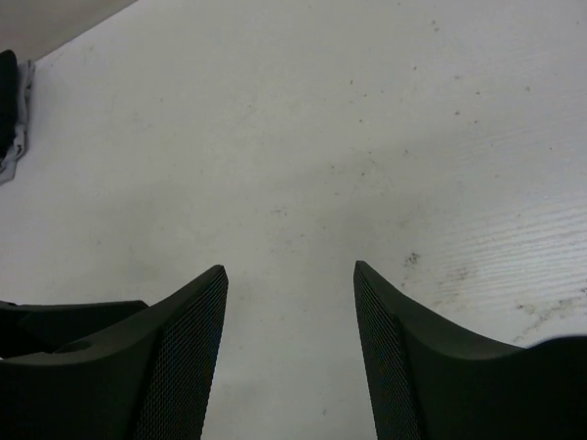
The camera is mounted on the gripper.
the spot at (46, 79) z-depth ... 60.7 cm
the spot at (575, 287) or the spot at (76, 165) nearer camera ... The spot at (575, 287)
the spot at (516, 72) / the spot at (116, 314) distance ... 31.9 cm
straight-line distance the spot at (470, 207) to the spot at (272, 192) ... 15.6 cm
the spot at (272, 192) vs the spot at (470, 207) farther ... The spot at (272, 192)
